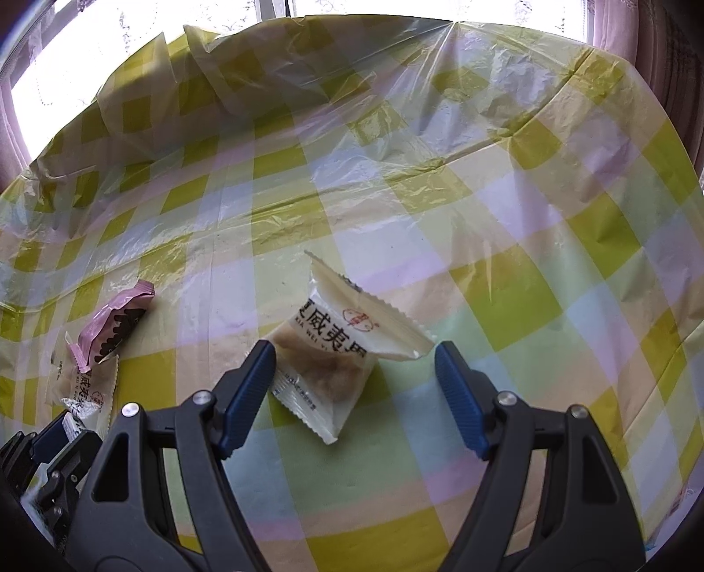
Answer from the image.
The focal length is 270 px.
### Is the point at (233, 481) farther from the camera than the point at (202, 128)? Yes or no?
No

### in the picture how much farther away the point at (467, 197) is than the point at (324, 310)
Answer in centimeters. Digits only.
9.1

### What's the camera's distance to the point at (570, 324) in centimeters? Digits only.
11.8

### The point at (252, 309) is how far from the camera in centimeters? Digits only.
14.5

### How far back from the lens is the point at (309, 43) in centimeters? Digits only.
27.4

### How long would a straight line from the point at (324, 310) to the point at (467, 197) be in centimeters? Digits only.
14.9

